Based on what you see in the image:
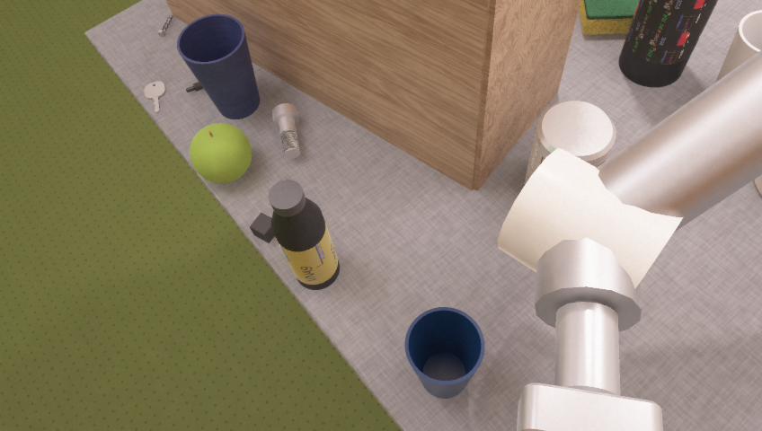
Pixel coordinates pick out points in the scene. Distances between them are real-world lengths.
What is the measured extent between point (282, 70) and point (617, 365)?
21.47 inches

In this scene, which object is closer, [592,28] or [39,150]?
[592,28]

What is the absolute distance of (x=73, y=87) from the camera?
2120 millimetres

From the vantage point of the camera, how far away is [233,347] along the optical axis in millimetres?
1596

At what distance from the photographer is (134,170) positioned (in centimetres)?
191.6

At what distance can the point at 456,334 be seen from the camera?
0.550 metres

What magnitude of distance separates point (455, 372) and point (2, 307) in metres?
1.616

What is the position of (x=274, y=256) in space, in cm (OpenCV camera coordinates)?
(-11.7, 4.5, 66.3)

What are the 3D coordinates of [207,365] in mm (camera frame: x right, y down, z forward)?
(-454, 393, 1578)

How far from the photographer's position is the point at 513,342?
23.36 inches

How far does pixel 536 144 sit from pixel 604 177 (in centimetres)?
15.3

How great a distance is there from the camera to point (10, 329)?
167.7cm

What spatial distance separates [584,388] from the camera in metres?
0.382

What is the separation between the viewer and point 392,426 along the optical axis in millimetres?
1462

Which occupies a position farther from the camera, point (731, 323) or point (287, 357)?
point (287, 357)

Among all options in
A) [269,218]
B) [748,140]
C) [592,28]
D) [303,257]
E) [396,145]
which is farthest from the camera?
[592,28]

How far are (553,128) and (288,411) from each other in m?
1.152

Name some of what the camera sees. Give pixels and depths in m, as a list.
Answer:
- block (262, 228): 0.657 m
- key (155, 92): 0.795 m
